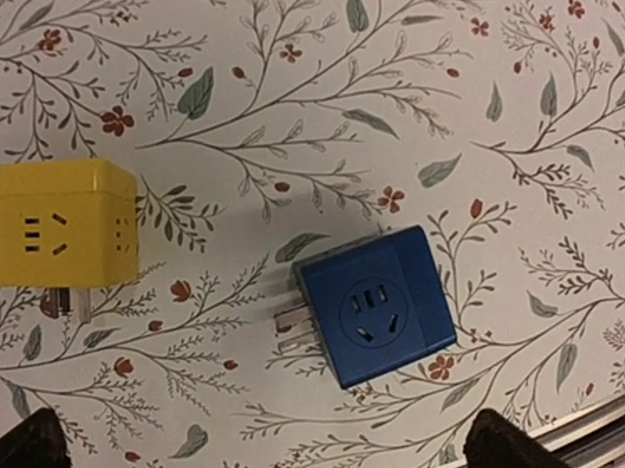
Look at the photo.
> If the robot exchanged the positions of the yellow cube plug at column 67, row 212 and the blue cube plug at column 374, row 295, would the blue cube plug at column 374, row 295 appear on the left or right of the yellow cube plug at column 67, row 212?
left
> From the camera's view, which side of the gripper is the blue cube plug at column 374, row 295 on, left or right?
right
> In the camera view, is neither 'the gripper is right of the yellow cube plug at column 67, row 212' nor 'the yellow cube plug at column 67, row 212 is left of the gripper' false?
yes
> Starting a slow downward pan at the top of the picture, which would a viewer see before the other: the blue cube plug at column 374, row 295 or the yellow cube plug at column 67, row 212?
the yellow cube plug
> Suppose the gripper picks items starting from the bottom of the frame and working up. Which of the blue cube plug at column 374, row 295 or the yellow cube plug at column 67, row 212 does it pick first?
the blue cube plug
